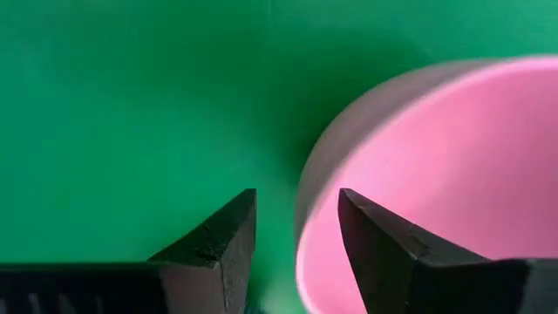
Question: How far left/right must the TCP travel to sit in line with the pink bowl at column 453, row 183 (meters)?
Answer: Right: 0.092 m.

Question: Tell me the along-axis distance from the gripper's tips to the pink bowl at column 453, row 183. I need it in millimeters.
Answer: 52 mm.

